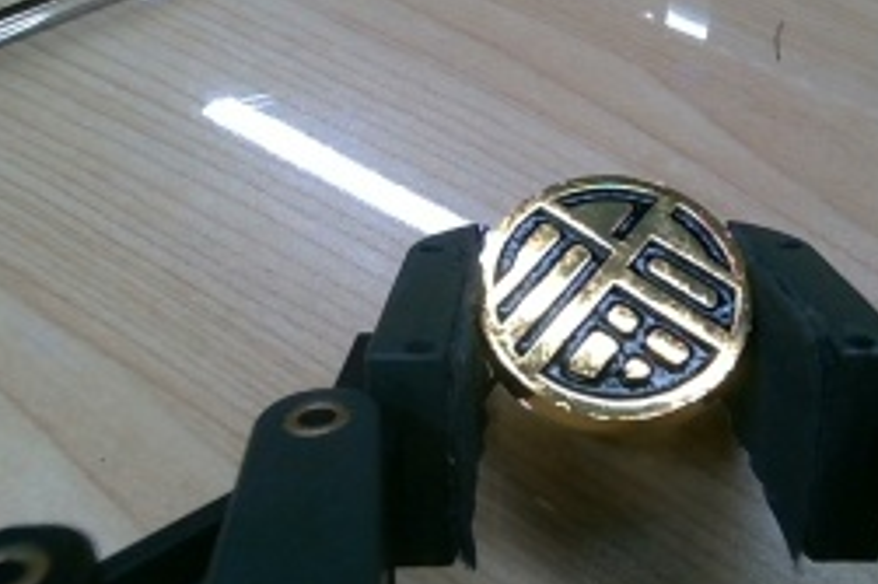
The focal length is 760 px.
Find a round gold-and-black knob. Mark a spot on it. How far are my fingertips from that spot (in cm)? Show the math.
Where the fingertips would meet: pixel (597, 274), depth ≈ 11.2 cm
Round gold-and-black knob: pixel (613, 298), depth ≈ 8.5 cm
Forward = object depth - fingertip depth = 8.5 - 11.2 = -2.7 cm
Right of the fingertips ≈ 0.0 cm
Down from the fingertips ≈ 0.1 cm
Total distance = sqrt(forward^2 + right^2 + down^2) = sqrt((-2.7)^2 + 0.0^2 + 0.1^2) = 2.7 cm
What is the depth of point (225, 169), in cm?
13.4
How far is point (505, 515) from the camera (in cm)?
10.4
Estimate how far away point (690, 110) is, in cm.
14.4
